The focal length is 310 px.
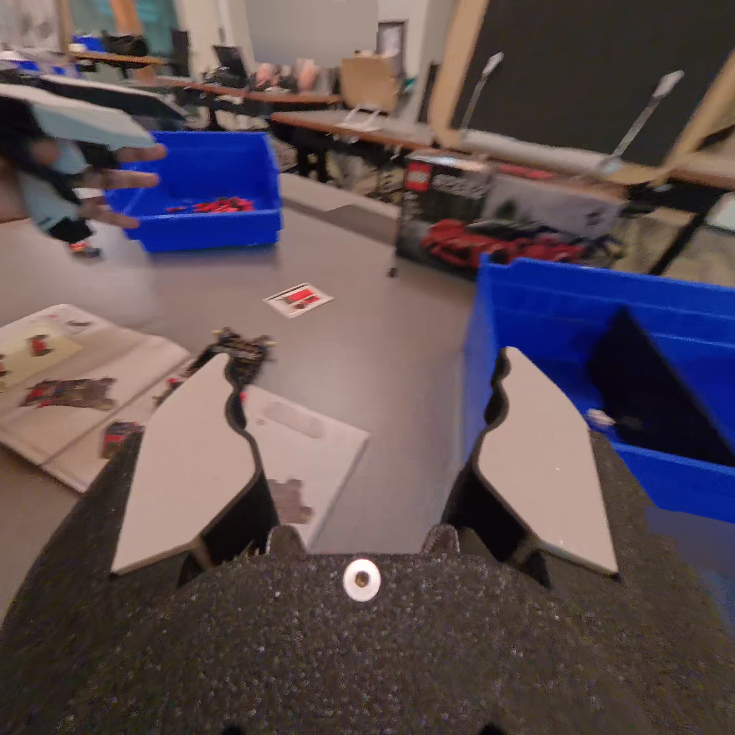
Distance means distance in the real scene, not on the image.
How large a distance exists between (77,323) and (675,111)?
695 millimetres

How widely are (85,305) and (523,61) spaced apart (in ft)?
2.023

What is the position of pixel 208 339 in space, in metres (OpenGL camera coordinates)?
(-0.167, 0.029, -0.322)

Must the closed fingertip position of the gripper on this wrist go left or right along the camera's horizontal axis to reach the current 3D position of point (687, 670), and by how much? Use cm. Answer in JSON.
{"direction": "right", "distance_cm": 4.6}

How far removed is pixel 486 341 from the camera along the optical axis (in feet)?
0.689

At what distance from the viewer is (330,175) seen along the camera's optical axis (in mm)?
3322

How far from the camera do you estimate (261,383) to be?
285 millimetres

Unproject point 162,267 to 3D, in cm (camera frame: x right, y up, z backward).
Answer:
(-27.8, 13.6, -41.7)

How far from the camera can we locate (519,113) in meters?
0.421

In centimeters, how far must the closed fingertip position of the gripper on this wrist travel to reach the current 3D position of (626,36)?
51.4

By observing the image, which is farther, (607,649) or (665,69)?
(665,69)

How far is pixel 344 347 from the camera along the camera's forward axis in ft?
1.096

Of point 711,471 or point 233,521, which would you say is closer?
point 233,521

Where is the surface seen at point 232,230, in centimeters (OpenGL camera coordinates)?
(-19.2, 19.6, -44.1)

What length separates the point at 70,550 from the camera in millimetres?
58

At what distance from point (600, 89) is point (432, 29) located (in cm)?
509.4

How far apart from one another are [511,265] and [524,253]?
14.3 centimetres

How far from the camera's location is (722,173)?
110.7 centimetres

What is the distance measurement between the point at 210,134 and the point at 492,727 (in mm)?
779

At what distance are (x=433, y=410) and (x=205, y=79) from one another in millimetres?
3178

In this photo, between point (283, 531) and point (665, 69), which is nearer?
point (283, 531)

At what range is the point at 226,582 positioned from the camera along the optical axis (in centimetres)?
4.9

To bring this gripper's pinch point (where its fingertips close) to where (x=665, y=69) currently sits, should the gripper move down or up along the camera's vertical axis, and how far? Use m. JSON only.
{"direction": "up", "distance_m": 0.322}

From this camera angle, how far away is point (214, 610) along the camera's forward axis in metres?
0.046

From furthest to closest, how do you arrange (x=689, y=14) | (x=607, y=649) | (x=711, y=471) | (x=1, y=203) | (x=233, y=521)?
1. (x=689, y=14)
2. (x=1, y=203)
3. (x=711, y=471)
4. (x=233, y=521)
5. (x=607, y=649)

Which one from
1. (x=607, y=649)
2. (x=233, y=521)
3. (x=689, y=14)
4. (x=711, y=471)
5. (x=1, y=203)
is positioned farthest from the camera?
(x=689, y=14)

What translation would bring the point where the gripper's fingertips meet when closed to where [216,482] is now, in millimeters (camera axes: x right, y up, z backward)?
(-33, -36, 74)
